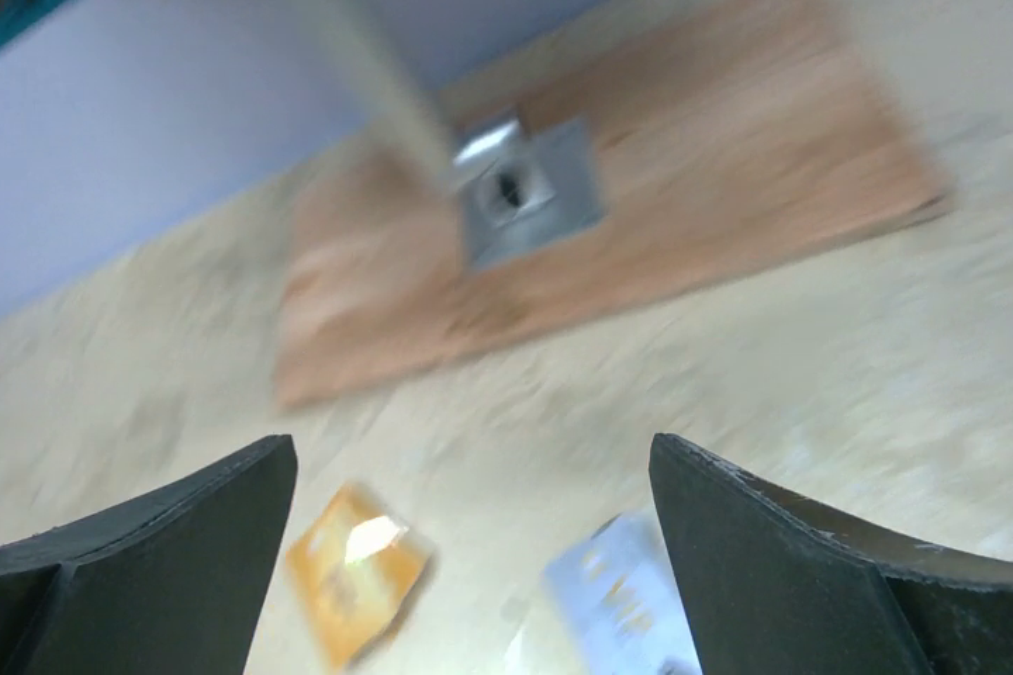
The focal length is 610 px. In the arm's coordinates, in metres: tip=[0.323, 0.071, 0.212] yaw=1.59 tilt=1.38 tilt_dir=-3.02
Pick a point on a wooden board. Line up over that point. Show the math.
Wooden board: at (714, 183)
Spot straight below the gripper: (662, 582)
Error right in the image ~ 0.071 m
Error up in the image ~ 0.218 m
Image right, in the arm's axes = (cos(yaw), sin(yaw)) = (cos(1.59), sin(1.59)) = (-0.019, 1.000)
Image up, in the arm's axes = (-sin(yaw), cos(yaw)) = (-1.000, -0.019)
Move = error right * image right + error up * image up = 0.071 * (-0.019, 1.000) + 0.218 * (-1.000, -0.019) = (-0.219, 0.067) m
Target = tip + move = (0.323, 0.071) + (-0.219, 0.067) = (0.104, 0.138) m
Distance to move = sqrt((-0.219)**2 + 0.067**2) = 0.229 m
Lined up already (within 0.02 m)? 0.229 >= 0.02, so no
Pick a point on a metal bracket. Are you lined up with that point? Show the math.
Metal bracket: at (524, 190)
Spot straight below the gripper: (662, 582)
Error right in the image ~ -0.038 m
Error up in the image ~ 0.236 m
Image right, in the arm's axes = (cos(yaw), sin(yaw)) = (cos(1.59), sin(1.59)) = (-0.019, 1.000)
Image up, in the arm's axes = (-sin(yaw), cos(yaw)) = (-1.000, -0.019)
Move = error right * image right + error up * image up = -0.038 * (-0.019, 1.000) + 0.236 * (-1.000, -0.019) = (-0.235, -0.042) m
Target = tip + move = (0.323, 0.071) + (-0.235, -0.042) = (0.088, 0.029) m
Distance to move = sqrt((-0.235)**2 + (-0.042)**2) = 0.239 m
Lined up (within 0.02 m)? 0.239 >= 0.02, so no
